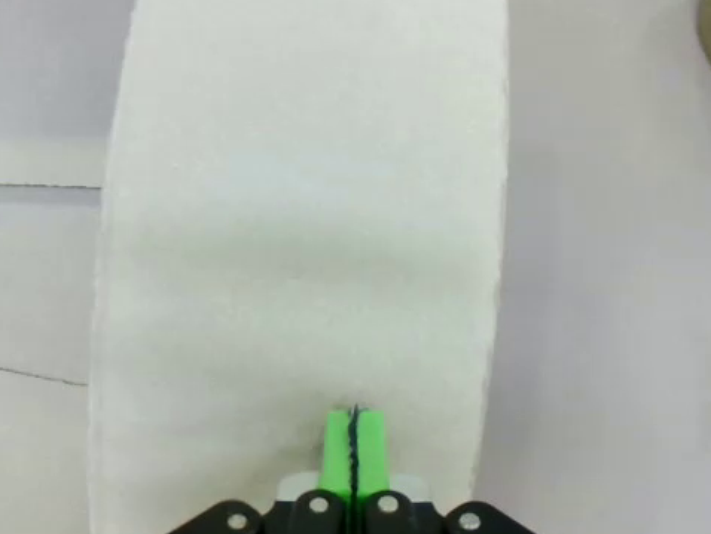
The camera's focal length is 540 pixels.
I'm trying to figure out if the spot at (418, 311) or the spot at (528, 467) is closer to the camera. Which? the spot at (418, 311)
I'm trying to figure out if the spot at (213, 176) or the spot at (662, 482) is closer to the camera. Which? the spot at (213, 176)
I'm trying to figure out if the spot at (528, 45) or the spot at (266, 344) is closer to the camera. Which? the spot at (266, 344)
